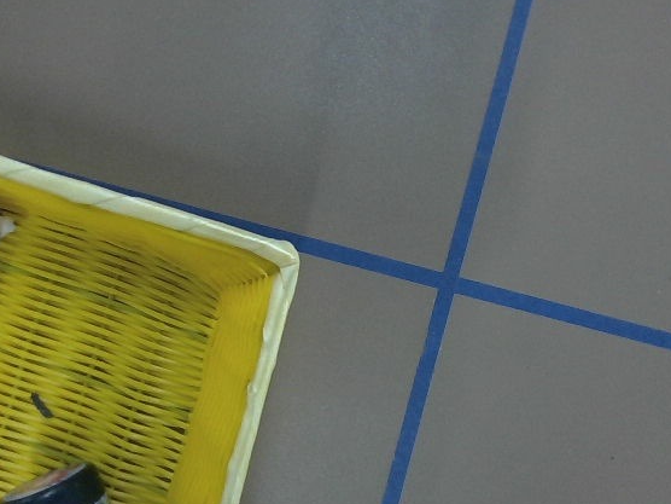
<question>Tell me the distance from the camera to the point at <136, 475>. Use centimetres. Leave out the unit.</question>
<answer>31.1</answer>
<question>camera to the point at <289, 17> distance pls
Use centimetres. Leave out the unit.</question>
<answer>33.2</answer>
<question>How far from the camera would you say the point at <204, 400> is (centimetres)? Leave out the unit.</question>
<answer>29.8</answer>
